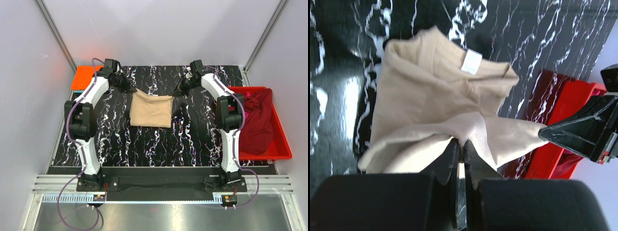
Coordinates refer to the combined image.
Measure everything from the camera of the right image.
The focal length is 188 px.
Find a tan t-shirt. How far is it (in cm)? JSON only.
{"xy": [430, 96], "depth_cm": 25.3}
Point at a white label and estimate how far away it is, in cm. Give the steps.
Location: (471, 62)
Edge pixels: (468, 72), (475, 51)
Size in pixels = √((475 - 468)² + (72 - 51)²) = 22 px
Physical size ≈ 3.2 cm
Depth = focal length × physical size / size in pixels = 188 × 3.2 / 22 = 27.3 cm
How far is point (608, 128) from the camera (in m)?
0.265
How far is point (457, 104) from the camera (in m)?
0.275
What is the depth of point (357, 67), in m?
0.196
